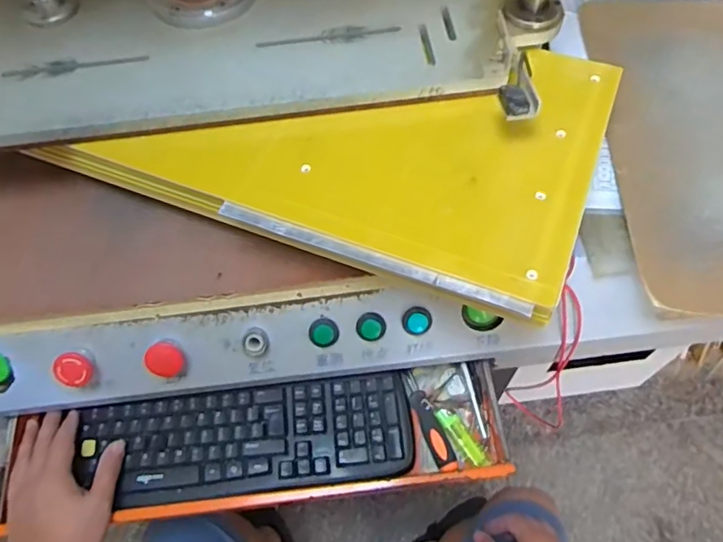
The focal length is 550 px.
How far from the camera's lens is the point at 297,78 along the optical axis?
56.5cm

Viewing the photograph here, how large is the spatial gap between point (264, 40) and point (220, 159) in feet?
0.495

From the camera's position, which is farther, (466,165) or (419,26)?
(419,26)

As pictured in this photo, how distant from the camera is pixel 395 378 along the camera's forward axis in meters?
0.657

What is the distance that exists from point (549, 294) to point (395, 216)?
15.7 centimetres

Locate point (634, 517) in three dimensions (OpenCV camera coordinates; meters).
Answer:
(0.624, 0.563, 1.265)

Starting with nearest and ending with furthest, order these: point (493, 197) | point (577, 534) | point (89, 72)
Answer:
point (493, 197), point (89, 72), point (577, 534)

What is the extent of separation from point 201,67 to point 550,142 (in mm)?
367

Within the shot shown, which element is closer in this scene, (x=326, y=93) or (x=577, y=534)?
(x=326, y=93)

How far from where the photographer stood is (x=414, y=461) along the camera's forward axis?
63.4 centimetres

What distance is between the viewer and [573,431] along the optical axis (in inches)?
53.48

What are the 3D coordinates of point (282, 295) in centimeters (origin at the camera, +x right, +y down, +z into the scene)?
(-8.4, 2.6, 58.9)

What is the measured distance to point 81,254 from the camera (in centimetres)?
62.3

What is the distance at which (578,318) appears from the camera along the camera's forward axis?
60.7cm

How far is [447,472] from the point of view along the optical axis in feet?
1.993

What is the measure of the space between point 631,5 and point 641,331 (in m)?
0.459

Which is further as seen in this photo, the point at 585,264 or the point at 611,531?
the point at 611,531

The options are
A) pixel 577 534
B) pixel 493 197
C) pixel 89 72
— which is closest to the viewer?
pixel 493 197

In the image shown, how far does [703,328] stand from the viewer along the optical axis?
0.601m

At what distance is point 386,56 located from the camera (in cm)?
57.9

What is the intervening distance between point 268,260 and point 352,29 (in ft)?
0.878

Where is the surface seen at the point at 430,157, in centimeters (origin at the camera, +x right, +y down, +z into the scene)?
(6.7, -11.1, 54.2)

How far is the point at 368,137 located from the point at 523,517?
19.35 inches
